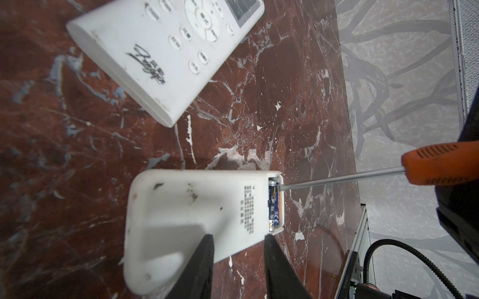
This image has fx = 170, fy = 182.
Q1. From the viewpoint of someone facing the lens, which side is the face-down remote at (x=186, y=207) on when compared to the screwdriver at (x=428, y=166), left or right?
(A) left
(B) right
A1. B

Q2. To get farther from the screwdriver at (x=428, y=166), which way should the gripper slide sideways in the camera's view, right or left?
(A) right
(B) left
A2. B

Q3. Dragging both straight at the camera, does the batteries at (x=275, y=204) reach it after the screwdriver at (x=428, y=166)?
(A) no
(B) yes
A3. B

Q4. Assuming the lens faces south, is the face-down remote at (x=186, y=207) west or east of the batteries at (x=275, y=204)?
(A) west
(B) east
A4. B

